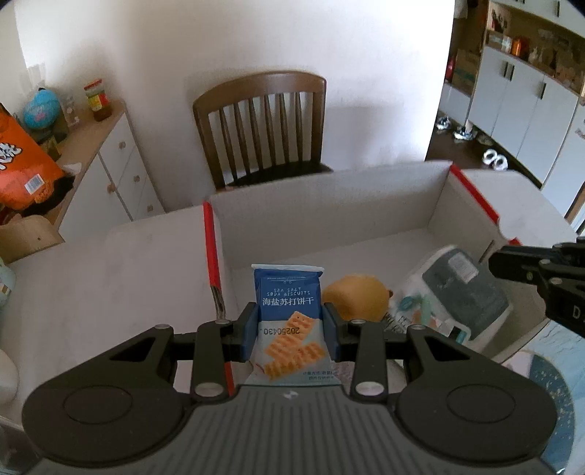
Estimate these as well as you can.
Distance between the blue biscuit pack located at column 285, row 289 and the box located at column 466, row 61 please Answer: 277.8 cm.
